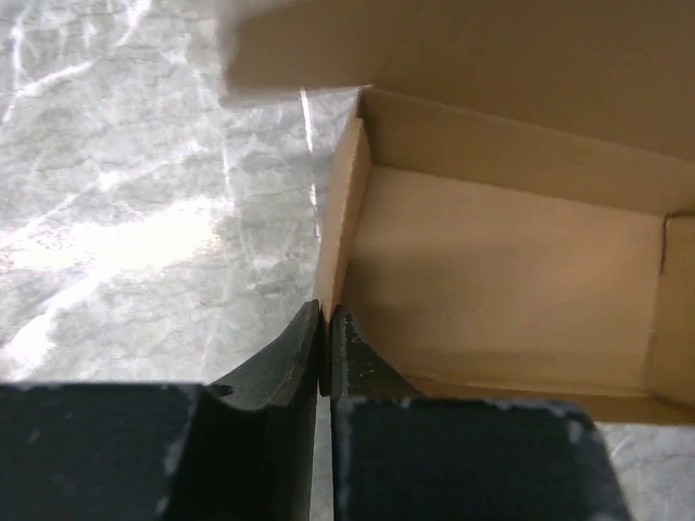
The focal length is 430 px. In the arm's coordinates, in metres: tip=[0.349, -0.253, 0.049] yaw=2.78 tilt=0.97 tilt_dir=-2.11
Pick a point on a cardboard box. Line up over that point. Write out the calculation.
Cardboard box: at (507, 246)
Going straight down, the gripper lands at: (312, 309)
Gap right in the picture ≈ 0.091 m
Gap up in the picture ≈ 0.030 m
Picture right, in the arm's axes = (cos(yaw), sin(yaw)) = (cos(2.78), sin(2.78)) = (-0.935, 0.354)
Picture up, in the arm's axes = (-sin(yaw), cos(yaw)) = (-0.354, -0.935)
Move = gap right * picture right + gap up * picture up = 0.091 * (-0.935, 0.354) + 0.030 * (-0.354, -0.935) = (-0.096, 0.004) m
New position = tip + move = (0.349, -0.253) + (-0.096, 0.004) = (0.253, -0.249) m
Length of the move = sqrt((-0.096)^2 + 0.004^2) = 0.096 m
Lined up already (within 0.02 m)? 0.096 >= 0.02, so no
